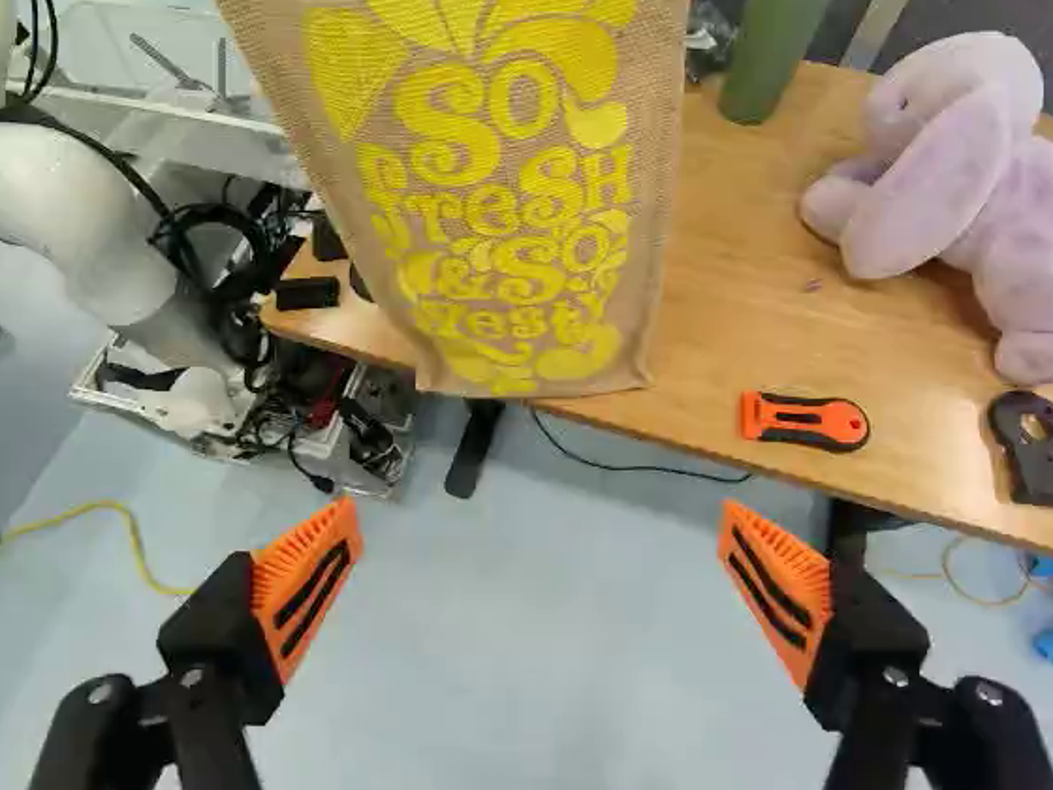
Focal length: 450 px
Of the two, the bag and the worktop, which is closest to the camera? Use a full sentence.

Of the bag and the worktop, the one in front from the camera's view is the bag.

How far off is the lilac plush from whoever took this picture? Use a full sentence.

The lilac plush has a depth from the camera of 363 mm.

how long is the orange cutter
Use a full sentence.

The true length of the orange cutter, not its pixel size, is 110 mm.

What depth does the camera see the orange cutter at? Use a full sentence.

The orange cutter lies at roughly 398 mm from the camera.

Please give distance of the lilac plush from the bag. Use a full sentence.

As the crow flies, the lilac plush to the bag is 391 mm.

